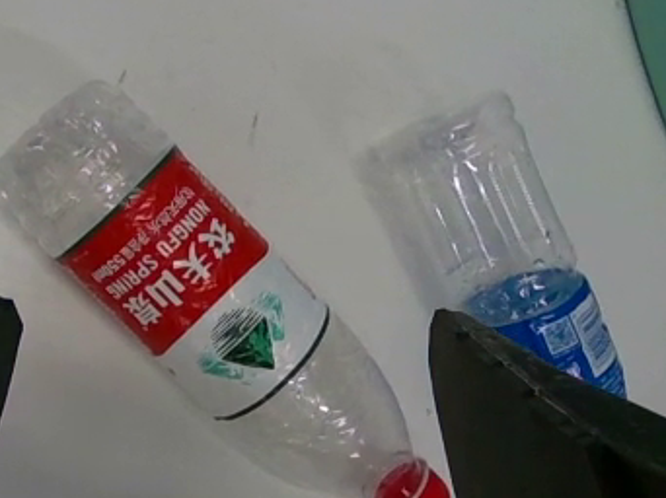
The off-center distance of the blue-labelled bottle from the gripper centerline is 107 millimetres right.
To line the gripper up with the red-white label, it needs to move 22 millimetres left.
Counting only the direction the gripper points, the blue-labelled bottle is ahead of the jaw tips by 147 millimetres.
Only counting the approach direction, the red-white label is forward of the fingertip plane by 80 millimetres.
